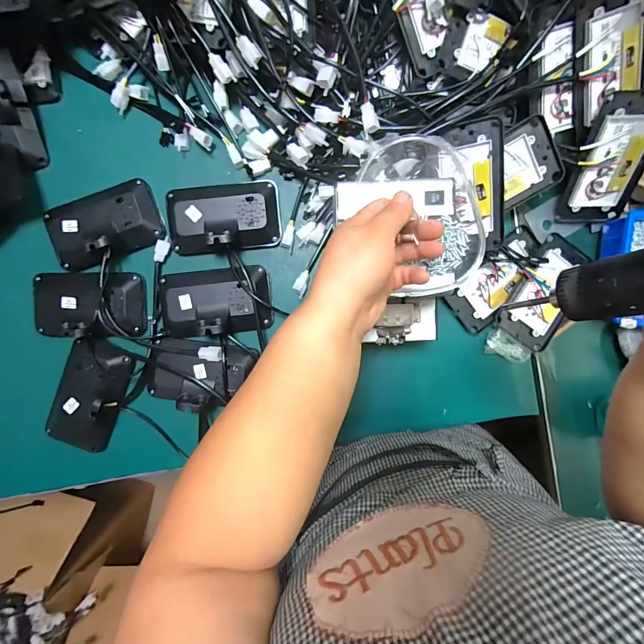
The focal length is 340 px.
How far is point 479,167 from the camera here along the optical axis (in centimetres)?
42.3

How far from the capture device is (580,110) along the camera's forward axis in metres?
0.417

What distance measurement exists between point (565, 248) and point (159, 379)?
0.606 meters

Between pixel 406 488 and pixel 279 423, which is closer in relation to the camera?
pixel 279 423

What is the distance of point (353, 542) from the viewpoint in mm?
252

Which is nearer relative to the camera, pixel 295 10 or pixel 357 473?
pixel 357 473

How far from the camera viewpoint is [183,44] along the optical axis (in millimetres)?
436

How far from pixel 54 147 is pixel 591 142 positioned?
0.729m

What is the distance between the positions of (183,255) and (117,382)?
0.689ft

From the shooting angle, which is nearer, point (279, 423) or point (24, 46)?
point (279, 423)

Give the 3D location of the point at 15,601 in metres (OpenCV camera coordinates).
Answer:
(-0.756, 0.689, 0.845)

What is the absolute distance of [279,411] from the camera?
9.57 inches

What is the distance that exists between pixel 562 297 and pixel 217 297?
40.4cm

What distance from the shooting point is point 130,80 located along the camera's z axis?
1.566 ft

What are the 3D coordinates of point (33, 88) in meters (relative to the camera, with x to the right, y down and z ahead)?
(-0.405, -0.328, 0.481)

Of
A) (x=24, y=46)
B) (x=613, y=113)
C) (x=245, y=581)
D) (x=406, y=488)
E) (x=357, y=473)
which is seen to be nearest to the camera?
(x=245, y=581)

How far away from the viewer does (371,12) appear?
1.394ft

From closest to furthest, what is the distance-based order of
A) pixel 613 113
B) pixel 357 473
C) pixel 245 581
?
pixel 245 581, pixel 357 473, pixel 613 113

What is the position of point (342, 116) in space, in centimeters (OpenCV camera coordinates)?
(2.6, -25.4, 42.4)

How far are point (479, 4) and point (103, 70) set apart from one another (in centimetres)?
50.1

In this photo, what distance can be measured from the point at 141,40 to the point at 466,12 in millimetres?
417

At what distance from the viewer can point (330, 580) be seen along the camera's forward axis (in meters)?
0.226

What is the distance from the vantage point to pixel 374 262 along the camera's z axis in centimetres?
25.3
